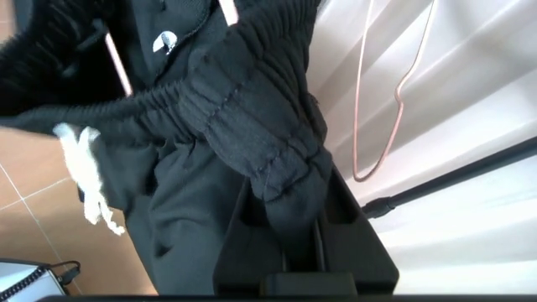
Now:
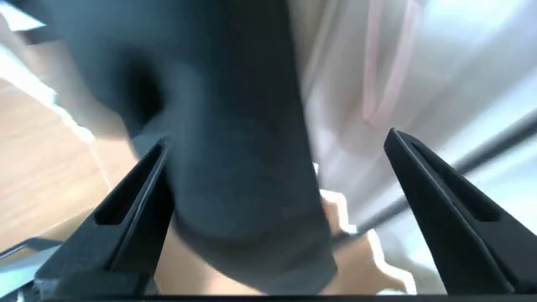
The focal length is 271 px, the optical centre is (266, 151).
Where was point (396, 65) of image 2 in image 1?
[340, 99]
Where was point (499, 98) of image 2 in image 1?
[411, 138]
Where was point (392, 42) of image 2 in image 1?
[340, 80]
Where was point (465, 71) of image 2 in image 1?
[392, 115]
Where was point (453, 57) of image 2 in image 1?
[385, 103]
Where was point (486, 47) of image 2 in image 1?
[408, 102]
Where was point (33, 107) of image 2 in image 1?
out of view
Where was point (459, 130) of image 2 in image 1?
[380, 156]
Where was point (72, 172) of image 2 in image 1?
out of view
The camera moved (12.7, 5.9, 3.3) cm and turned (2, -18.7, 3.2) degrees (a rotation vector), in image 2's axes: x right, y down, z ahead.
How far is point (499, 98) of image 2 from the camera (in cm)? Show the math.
Match in image 1: (411, 138)
Lens distortion: too large to triangulate
Estimated depth ~ 47.6 cm
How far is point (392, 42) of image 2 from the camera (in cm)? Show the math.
Match in image 1: (340, 80)
Lens distortion: small
Without the rotation = (340, 80) rotated by (-2, 18.7, -3.2) degrees = (442, 72)
Disparity in x = 442 - 392 = 50 px
Pixels from centre = 442 - 266 = 176 px
Depth = (focal length * move right - pixels from centre * move ahead) / disparity = (271 * 12.7 - 176 * 3.3) / 50 = (3441.7 - 580.8) / 50 = 2860.9 / 50 = 57.2 cm
